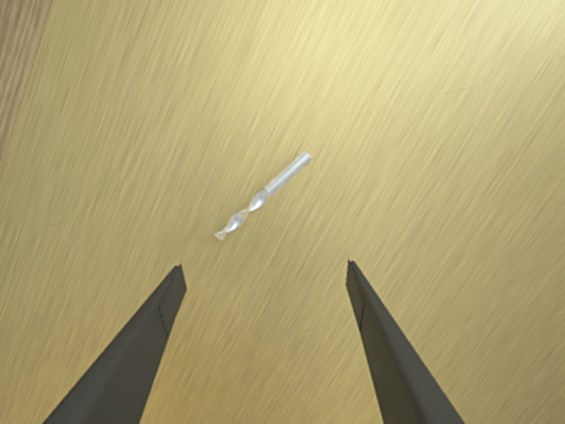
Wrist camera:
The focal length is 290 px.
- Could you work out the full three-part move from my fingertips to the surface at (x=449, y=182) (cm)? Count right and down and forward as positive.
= [13.3, -2.0, 7.7]
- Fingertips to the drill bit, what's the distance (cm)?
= 6.3
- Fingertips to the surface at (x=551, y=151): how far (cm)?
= 22.8
